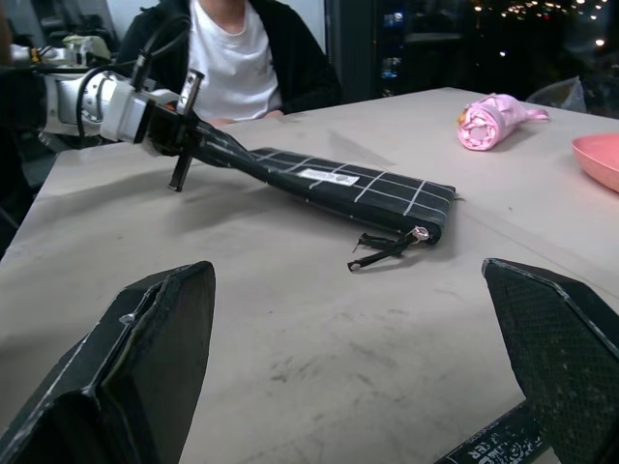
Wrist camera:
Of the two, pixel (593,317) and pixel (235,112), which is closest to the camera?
pixel (593,317)
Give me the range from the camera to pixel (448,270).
26.8 cm
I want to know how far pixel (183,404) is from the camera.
7.4 cm
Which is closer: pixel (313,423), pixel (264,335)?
pixel (313,423)
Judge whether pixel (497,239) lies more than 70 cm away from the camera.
no
